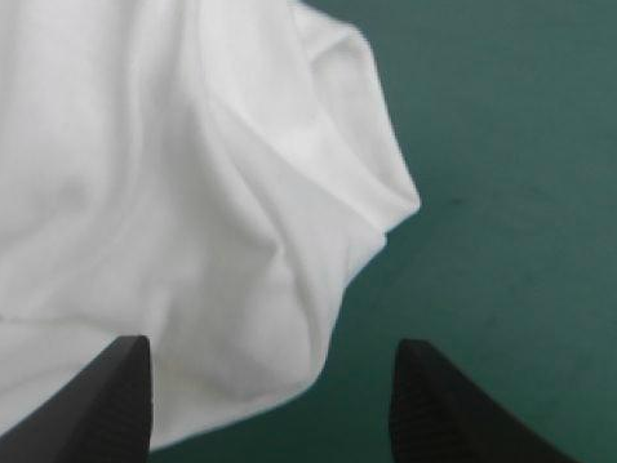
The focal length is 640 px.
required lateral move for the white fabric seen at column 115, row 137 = left
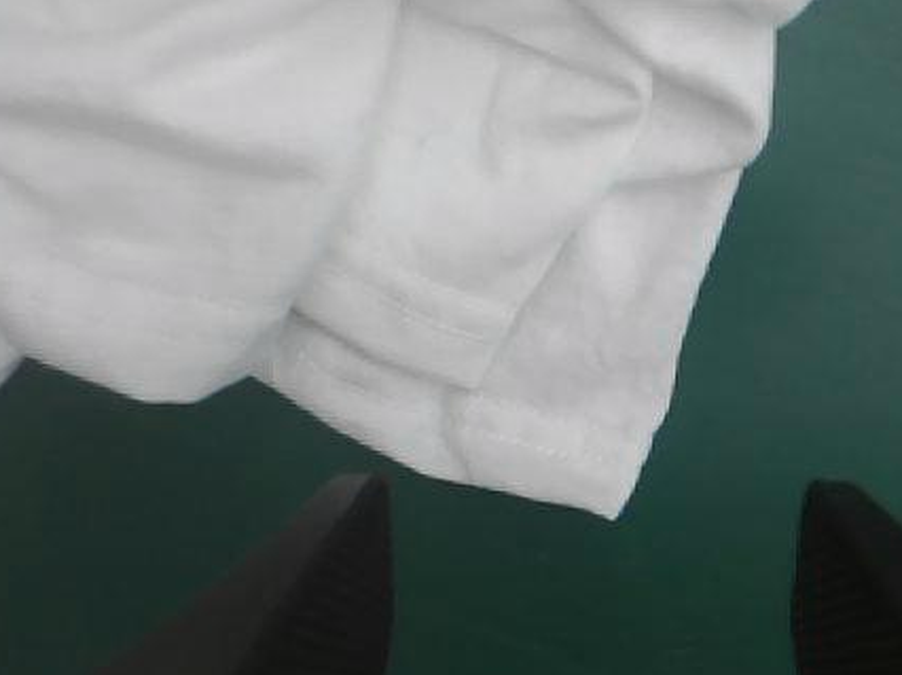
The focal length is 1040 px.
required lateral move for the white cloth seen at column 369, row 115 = left
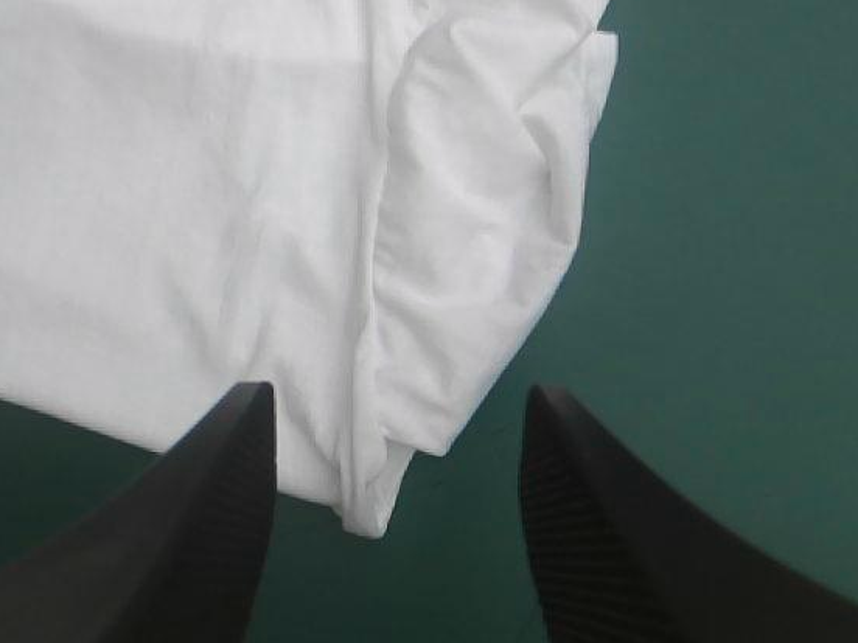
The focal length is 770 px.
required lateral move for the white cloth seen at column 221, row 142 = left
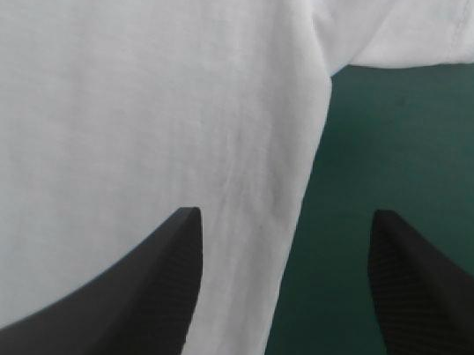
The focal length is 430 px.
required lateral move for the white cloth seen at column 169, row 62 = left
